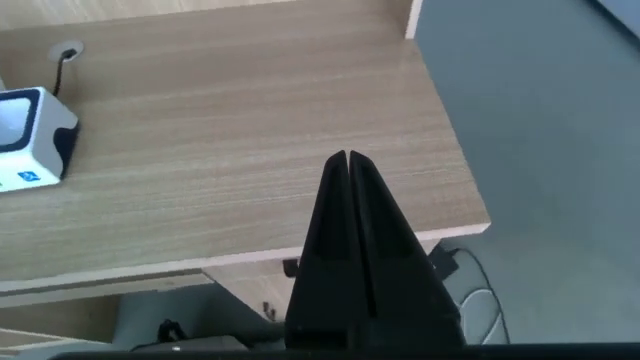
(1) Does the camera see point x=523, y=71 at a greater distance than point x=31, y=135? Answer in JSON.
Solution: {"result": true}
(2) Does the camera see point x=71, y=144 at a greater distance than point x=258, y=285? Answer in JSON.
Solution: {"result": false}
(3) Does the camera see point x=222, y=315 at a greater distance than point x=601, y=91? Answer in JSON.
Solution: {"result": false}
